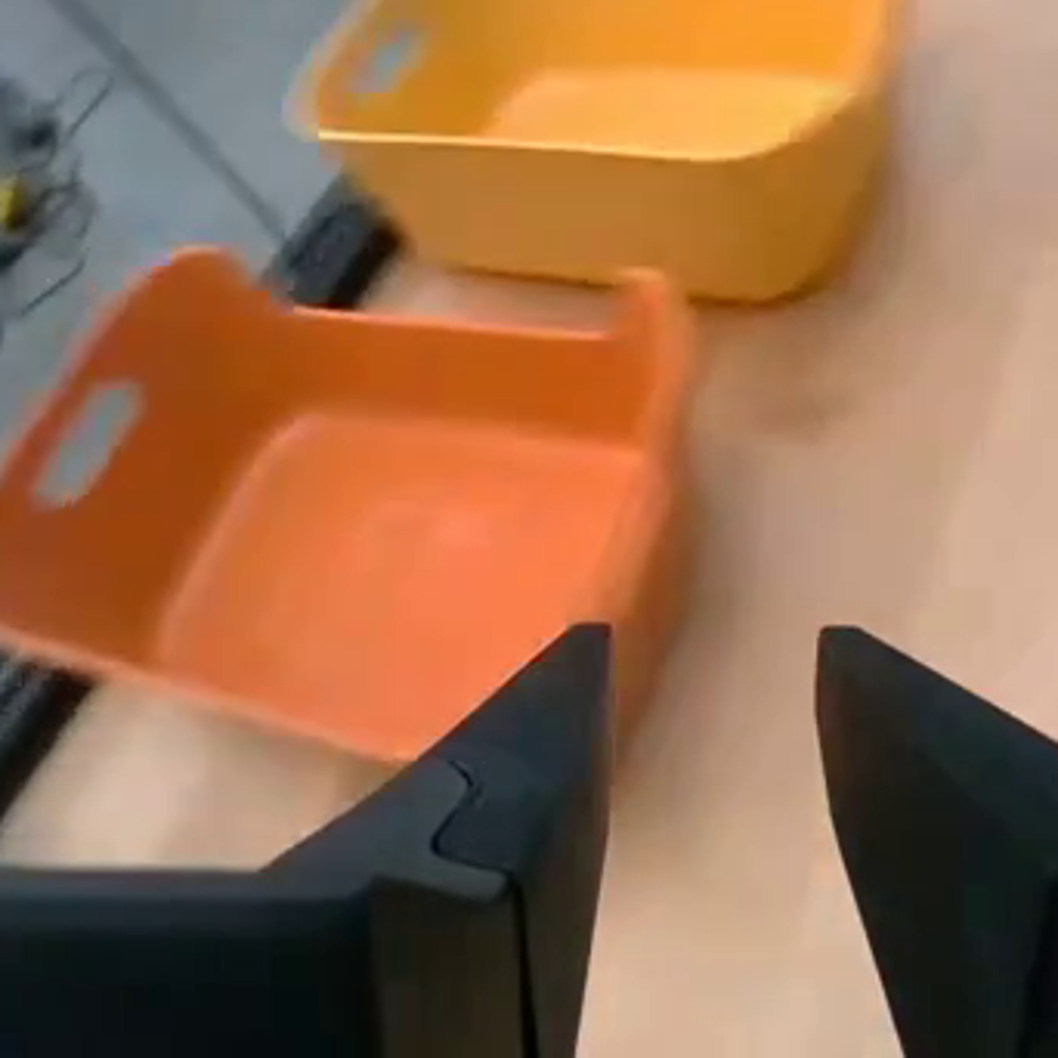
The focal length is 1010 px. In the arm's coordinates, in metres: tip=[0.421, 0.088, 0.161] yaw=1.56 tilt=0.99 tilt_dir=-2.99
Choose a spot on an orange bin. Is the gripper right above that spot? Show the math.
Orange bin: pixel (317, 505)
Going straight down, the gripper lands at: (841, 979)
Error right in the image ≈ -0.166 m
Error up in the image ≈ 0.164 m
Image right, in the arm's axes = (cos(yaw), sin(yaw)) = (cos(1.56), sin(1.56)) = (0.011, 1.000)
Image up, in the arm's axes = (-sin(yaw), cos(yaw)) = (-1.000, 0.011)
Move = error right × image right + error up × image up = -0.166 × (0.011, 1.000) + 0.164 × (-1.000, 0.011) = (-0.166, -0.164) m
New position = tip + move = (0.421, 0.088) + (-0.166, -0.164) = (0.255, -0.076) m
Distance to move = √((-0.166)² + (-0.164)²) = 0.233 m
Lined up (within 0.02 m)? 0.233 ≥ 0.02, so no
